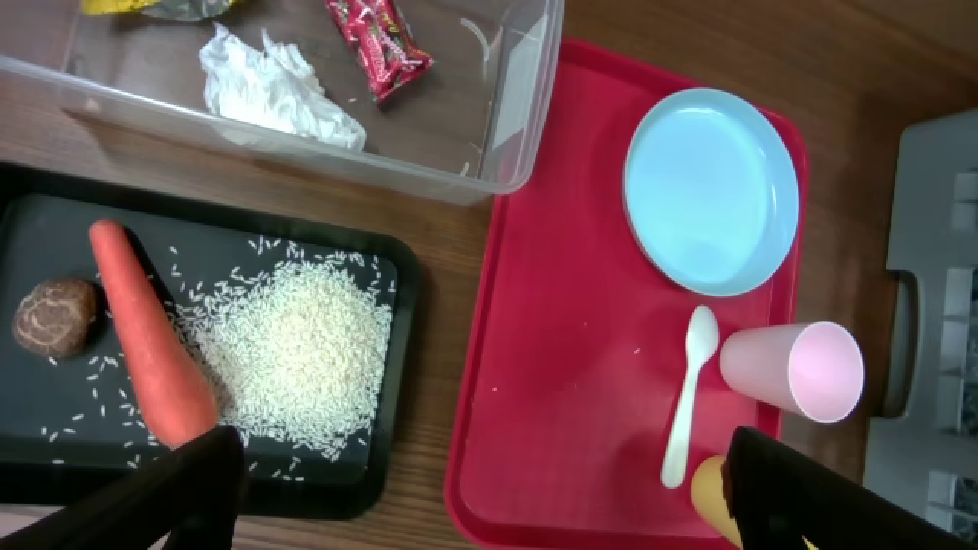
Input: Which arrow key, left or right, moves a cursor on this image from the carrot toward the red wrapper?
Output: right
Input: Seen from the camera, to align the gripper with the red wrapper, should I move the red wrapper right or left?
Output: right
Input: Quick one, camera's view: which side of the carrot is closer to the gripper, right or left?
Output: right
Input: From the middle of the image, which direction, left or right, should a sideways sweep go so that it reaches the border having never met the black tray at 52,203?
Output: right
